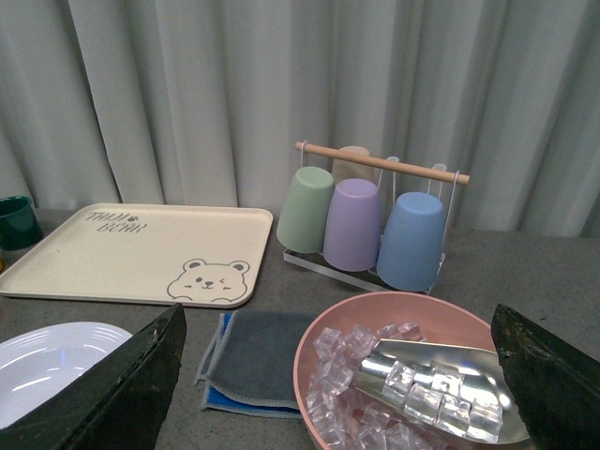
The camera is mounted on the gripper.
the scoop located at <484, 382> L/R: right
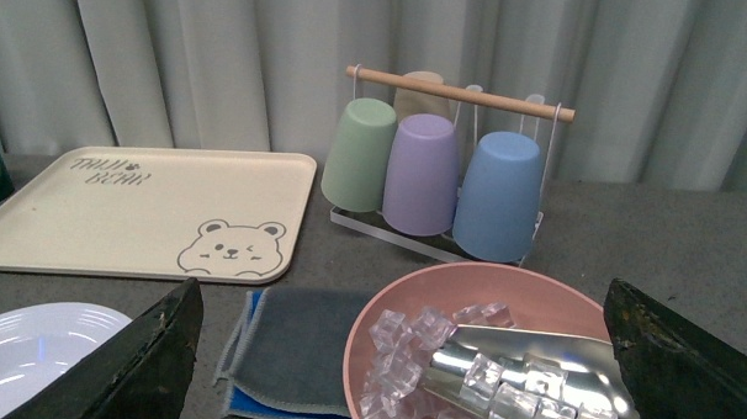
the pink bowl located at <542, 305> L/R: right
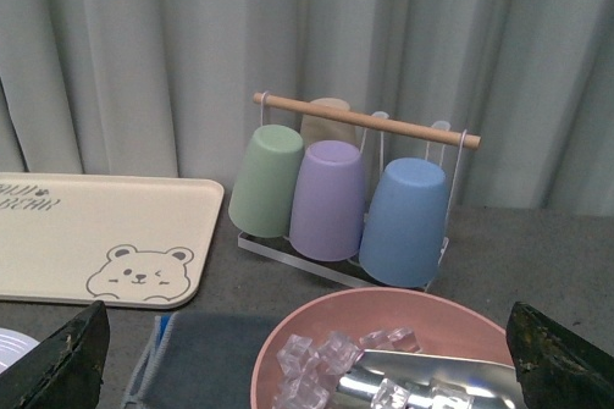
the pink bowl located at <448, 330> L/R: right
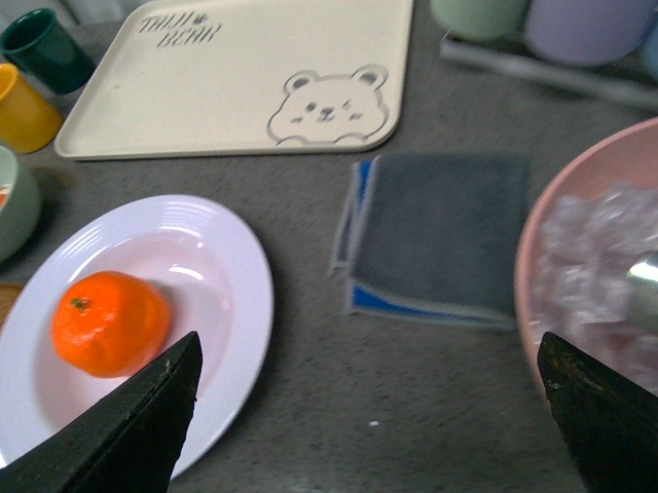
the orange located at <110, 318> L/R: left
